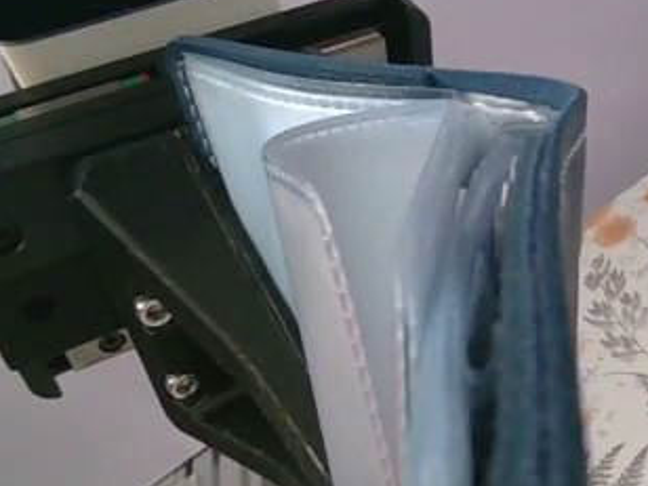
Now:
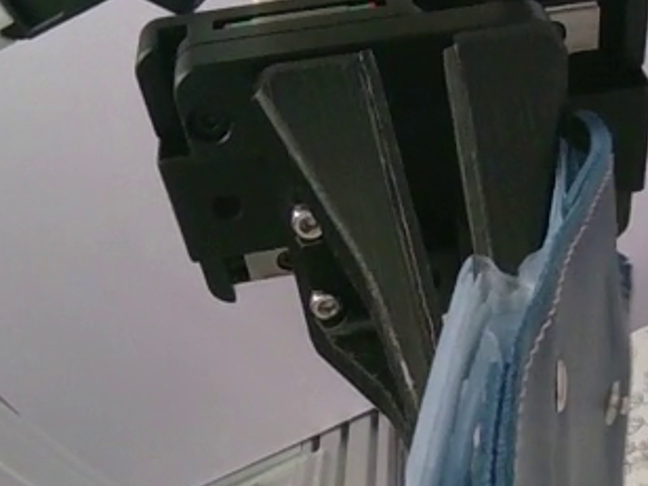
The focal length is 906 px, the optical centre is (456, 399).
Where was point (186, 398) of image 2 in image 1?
[40, 449]
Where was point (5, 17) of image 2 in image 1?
moved
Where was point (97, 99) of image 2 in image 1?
out of view
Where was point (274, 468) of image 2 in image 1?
out of view
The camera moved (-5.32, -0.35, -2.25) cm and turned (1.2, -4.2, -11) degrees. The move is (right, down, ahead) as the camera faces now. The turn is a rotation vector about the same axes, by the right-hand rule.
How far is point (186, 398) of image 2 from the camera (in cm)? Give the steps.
Same point in image 1: (40, 449)
Lens distortion: small
Corrected for the turn = (40, 449) rotated by (-1.2, 4.2, 11) degrees = (114, 394)
Shift in x = 114 - 186 = -72 px
Pixels from centre = 114 - 456 = -342 px
Depth = (focal length · move right - pixels from centre · move ahead) / shift = (906 · (-5.32) - (-342) · (-2.25)) / (-72) = (-4819.92 - 769.5) / (-72) = -5589.42 / (-72) = 77.6 cm
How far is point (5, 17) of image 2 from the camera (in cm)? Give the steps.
Same point in image 1: it moved, so can't triangulate
Estimated depth ≈ 24.4 cm
